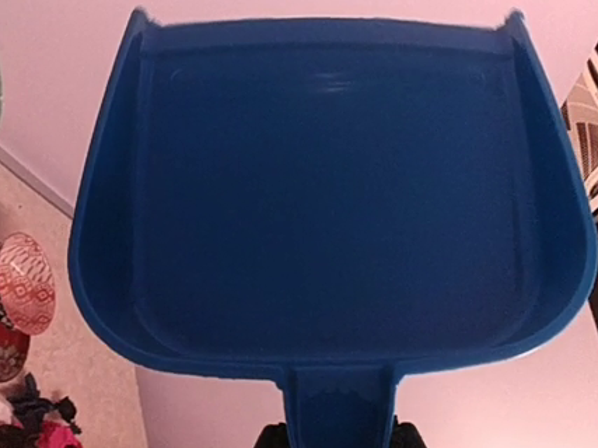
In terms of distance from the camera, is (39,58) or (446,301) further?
(39,58)

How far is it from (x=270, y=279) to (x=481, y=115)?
0.07 metres

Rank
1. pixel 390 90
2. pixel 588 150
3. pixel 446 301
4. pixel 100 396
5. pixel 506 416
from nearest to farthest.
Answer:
pixel 446 301 < pixel 390 90 < pixel 100 396 < pixel 506 416 < pixel 588 150

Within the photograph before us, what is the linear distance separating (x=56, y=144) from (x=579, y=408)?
1.06 metres

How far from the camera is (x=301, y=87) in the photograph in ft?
0.45

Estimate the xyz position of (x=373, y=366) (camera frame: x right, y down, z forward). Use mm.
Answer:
(13, 25, 84)

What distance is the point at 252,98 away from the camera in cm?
13.6

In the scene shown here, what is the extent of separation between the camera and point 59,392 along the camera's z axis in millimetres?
609

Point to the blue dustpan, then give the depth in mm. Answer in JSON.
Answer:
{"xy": [331, 199], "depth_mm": 125}

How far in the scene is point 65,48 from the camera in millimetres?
485

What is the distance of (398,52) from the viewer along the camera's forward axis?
13.9 cm

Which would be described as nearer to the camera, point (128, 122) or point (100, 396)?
point (128, 122)

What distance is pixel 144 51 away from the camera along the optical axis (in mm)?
142

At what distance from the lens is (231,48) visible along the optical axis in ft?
0.47

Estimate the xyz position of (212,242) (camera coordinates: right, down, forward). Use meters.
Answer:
(-0.022, 0.005, 0.122)

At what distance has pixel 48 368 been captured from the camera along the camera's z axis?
60.3 cm

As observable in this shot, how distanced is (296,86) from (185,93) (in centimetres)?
3.2

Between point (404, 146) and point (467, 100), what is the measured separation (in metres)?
0.03
